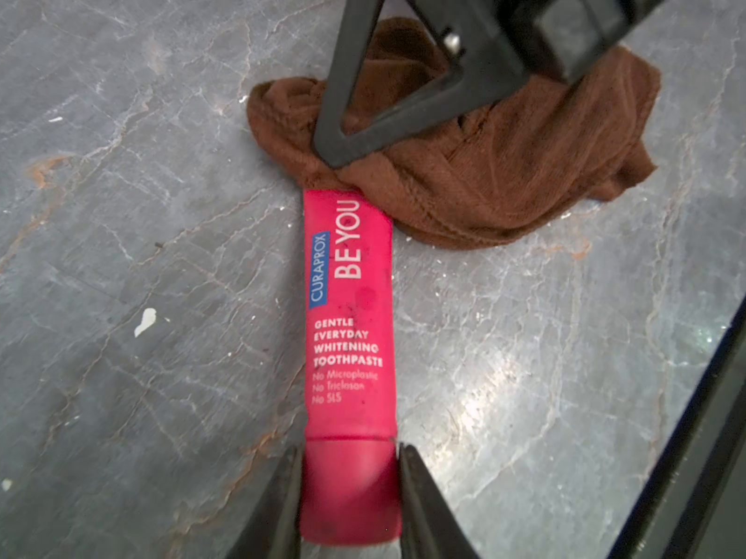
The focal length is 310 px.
By how much should the gripper move forward to bring its tips level with the cloth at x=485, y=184 (m)? A rough figure will do. Leave out the unit.
Answer: 0.08
left/right + up/down from the gripper's centerline to the cloth
Report lengths in m. A rough figure will do. Leave out the unit. Count right and up as positive.
Answer: +0.06, +0.06
Need the vertical delta between the gripper's pointing axis and the red toothpaste tube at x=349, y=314 in gripper coordinates. Report lengths in m. A rough figure will do. Leave out the unit. Use signs: + is up.
Answer: +0.03
